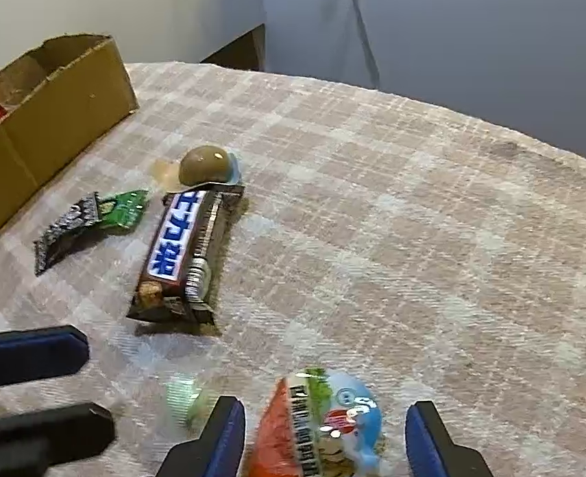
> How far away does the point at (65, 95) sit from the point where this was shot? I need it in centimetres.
24.4 cm.
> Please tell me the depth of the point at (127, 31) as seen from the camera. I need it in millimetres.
523 mm.
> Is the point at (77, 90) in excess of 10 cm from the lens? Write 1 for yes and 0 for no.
1
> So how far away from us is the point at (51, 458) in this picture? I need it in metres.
0.088 m.
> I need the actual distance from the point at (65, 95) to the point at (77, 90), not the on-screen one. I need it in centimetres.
0.9 cm.
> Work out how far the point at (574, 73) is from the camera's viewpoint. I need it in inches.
18.4 in.
